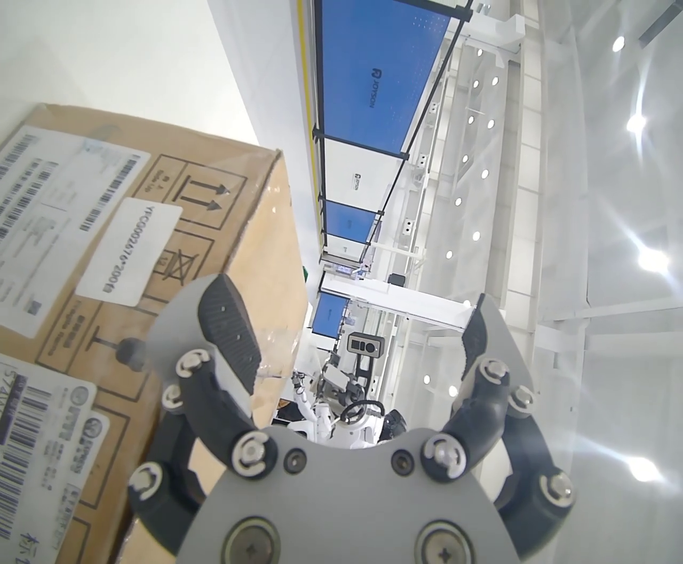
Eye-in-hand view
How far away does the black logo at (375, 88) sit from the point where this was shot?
2.26 meters.
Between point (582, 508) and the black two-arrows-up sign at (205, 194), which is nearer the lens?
The black two-arrows-up sign at (205, 194).
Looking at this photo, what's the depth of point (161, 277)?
0.10 meters.
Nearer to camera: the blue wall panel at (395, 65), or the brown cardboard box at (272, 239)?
The brown cardboard box.
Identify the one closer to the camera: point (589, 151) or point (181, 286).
Point (181, 286).
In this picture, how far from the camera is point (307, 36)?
1.97 meters.
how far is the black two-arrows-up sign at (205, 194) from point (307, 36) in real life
2.72 meters.
